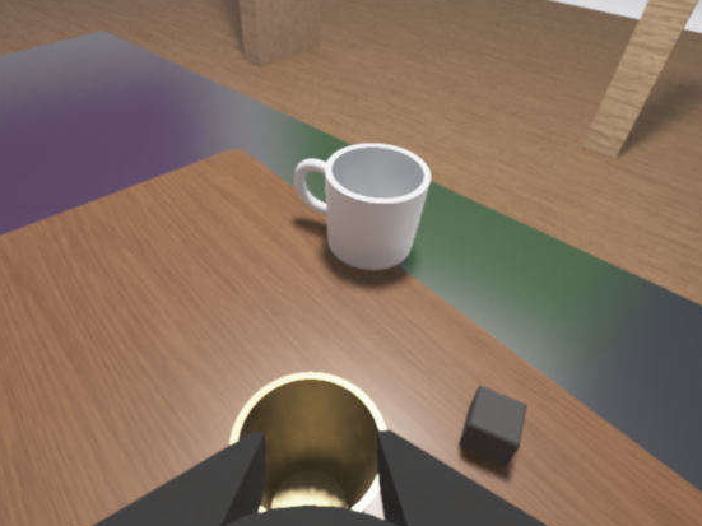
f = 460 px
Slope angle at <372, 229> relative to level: 87°
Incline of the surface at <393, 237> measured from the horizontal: 86°
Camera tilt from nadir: 45°
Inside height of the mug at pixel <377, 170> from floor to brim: 7.3 centimetres
